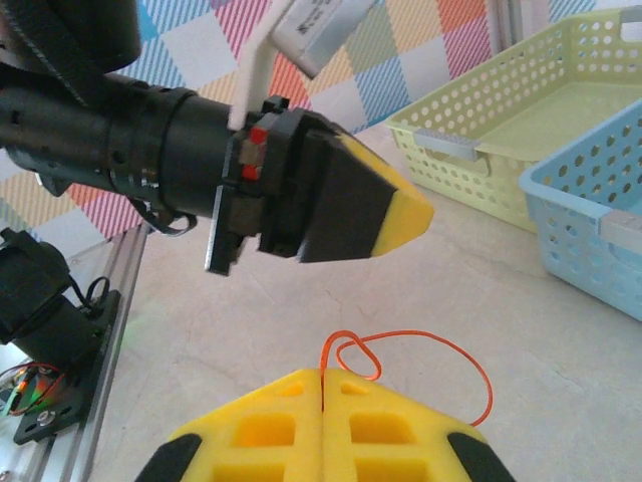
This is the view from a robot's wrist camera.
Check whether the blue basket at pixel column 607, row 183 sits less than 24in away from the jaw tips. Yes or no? Yes.
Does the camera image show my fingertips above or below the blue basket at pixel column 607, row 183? Below.
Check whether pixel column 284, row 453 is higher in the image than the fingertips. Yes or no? No.
